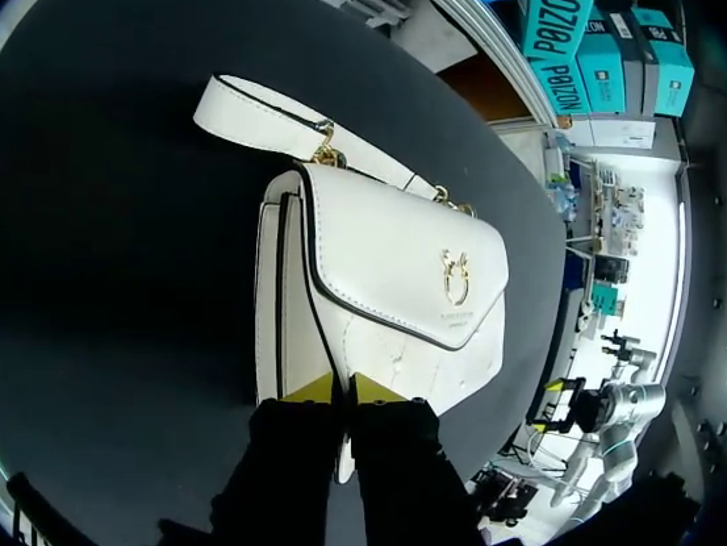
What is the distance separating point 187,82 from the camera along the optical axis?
0.331 ft

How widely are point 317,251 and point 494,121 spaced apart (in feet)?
3.907

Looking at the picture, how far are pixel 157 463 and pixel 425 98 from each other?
1.186 feet

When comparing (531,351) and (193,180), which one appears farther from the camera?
(531,351)

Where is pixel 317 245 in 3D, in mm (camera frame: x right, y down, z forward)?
(-16, -10, 97)

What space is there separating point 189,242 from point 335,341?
88mm

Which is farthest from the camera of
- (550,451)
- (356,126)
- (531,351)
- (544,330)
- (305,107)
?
(550,451)

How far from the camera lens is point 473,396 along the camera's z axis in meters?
0.372

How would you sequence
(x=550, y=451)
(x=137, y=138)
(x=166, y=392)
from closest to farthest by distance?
(x=137, y=138) → (x=166, y=392) → (x=550, y=451)

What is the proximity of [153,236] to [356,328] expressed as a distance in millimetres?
107

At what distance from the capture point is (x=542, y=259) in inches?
20.74

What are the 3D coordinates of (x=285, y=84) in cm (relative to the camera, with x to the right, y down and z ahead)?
(-4.6, -11.7, 13.9)

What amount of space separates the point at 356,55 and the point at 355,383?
0.222 meters

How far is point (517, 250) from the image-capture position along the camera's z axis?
400 mm

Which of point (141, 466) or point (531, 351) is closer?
point (141, 466)

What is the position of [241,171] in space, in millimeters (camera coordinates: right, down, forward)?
(-65, -55, 132)

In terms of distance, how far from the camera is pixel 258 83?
0.128 meters

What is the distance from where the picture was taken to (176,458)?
0.384 feet

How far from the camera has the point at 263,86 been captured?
0.130m

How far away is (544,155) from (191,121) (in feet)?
15.503

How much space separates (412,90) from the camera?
0.688 ft

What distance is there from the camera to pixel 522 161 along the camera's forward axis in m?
2.633

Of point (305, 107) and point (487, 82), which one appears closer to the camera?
point (305, 107)
